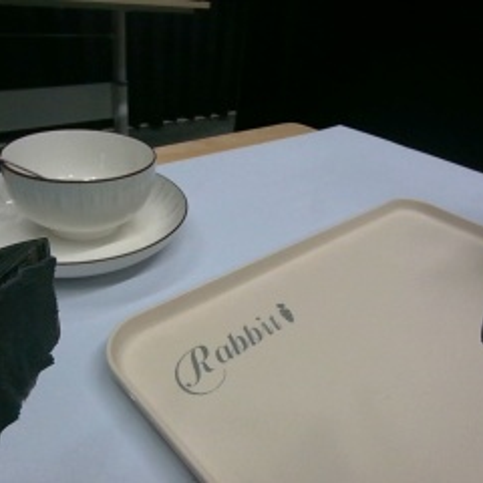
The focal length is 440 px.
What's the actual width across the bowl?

10.0cm.

